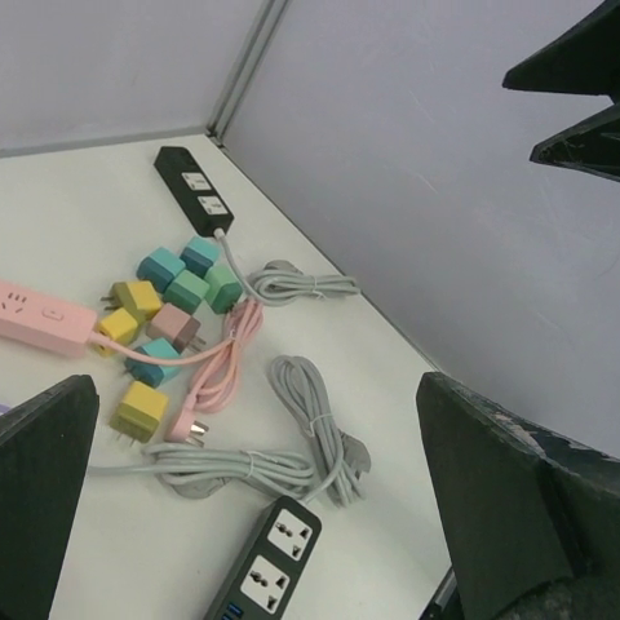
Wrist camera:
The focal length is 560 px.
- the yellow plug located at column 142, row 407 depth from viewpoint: 52.2 cm
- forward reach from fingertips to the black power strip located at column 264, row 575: 4.4 cm
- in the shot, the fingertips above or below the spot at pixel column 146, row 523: Above
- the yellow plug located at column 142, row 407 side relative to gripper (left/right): Left
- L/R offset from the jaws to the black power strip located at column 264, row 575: 0.3 cm to the right
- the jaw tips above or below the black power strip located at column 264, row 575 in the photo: Above
